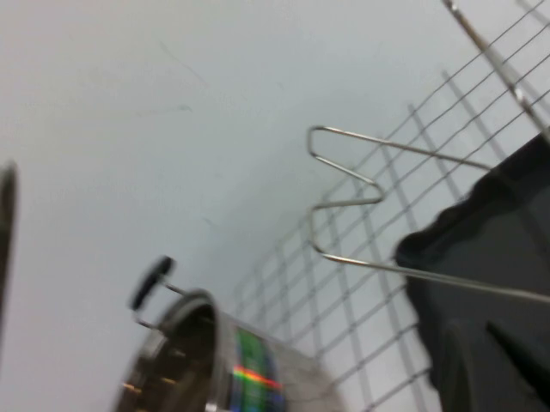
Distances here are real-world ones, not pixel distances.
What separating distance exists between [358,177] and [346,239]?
7.4cm

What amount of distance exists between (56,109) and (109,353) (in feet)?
1.24

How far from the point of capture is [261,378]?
369 mm

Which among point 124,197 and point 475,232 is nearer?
point 475,232

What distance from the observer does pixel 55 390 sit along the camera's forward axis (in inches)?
32.06

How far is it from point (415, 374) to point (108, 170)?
40.5cm

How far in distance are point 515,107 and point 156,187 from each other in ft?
1.27

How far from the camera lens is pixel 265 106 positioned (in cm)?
56.2

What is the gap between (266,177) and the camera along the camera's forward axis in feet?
2.02

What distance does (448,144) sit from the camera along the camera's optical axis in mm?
484

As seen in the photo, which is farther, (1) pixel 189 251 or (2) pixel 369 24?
(1) pixel 189 251

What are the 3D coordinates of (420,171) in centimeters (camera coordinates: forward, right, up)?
(49.8, 14.0, 4.4)

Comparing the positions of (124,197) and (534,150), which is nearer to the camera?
(534,150)

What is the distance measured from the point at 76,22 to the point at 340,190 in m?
0.33

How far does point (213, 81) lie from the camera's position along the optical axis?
21.40 inches

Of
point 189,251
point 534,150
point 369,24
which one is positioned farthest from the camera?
point 189,251

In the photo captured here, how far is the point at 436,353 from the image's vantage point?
0.38 metres

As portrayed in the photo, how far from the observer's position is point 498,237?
1.262ft

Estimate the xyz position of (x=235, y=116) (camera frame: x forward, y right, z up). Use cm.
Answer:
(56.8, -4.2, 11.0)

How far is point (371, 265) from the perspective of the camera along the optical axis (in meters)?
0.47

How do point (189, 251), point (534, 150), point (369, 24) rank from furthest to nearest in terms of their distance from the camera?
point (189, 251) → point (369, 24) → point (534, 150)

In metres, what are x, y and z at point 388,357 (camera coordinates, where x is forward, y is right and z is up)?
(0.413, 0.091, -0.111)

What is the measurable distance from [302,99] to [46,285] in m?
0.42
